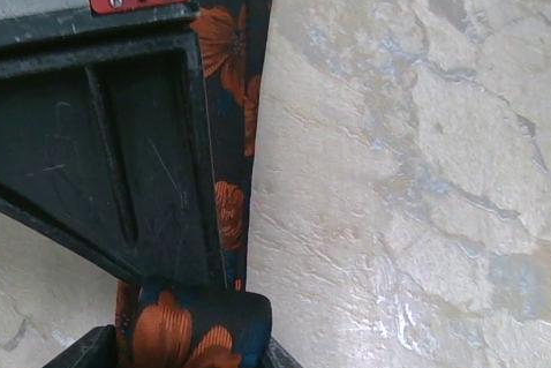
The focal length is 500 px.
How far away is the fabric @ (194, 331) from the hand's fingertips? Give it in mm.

About 30 millimetres

